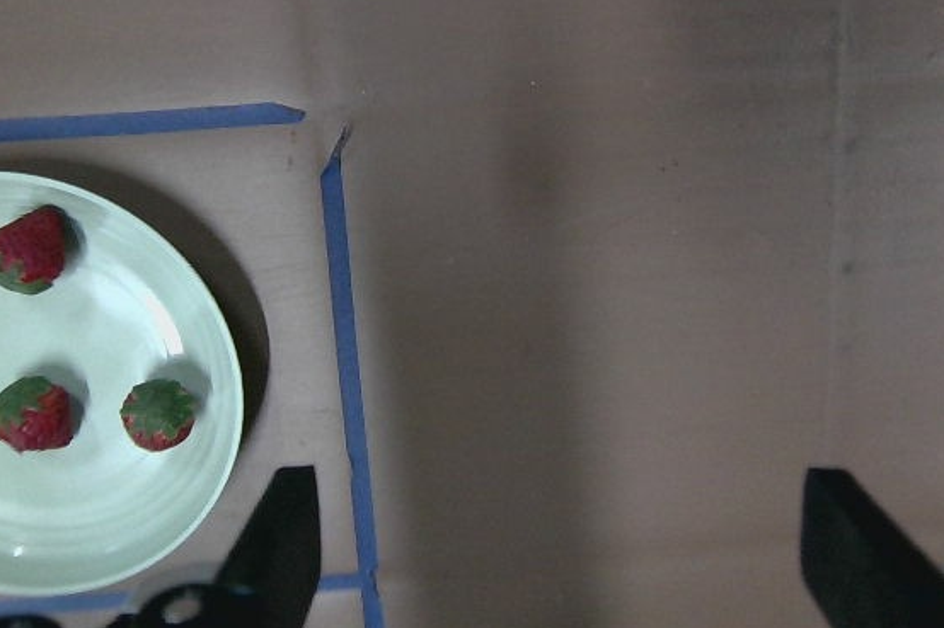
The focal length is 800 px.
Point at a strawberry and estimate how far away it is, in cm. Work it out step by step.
Pixel: (28, 416)
Opposite edges: (26, 376), (32, 449)
Span in pixels = √((32 - 26)² + (449 - 376)²) = 73 px
Actual span ≈ 3.3 cm
Depth = focal length × actual span / span in pixels = 800 × 3.3 / 73 = 36.2 cm
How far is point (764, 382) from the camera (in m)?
0.39
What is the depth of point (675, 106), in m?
0.36
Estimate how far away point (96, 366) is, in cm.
36.9
